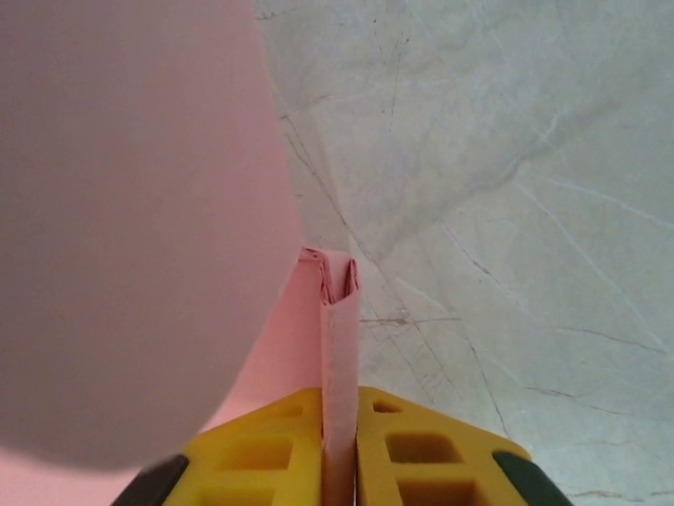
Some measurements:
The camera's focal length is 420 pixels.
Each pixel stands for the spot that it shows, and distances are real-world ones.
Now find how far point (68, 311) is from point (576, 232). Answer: Roughly 5.2 inches in a straight line.
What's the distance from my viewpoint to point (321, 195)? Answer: The depth is 4.0 inches.
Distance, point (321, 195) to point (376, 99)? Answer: That's roughly 1.0 inches.
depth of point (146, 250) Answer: Its depth is about 4.3 inches.
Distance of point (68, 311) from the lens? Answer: Roughly 4.5 inches.
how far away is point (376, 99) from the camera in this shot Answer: It's roughly 3.8 inches from the lens.
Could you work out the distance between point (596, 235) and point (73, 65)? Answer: I'd say 5.3 inches.
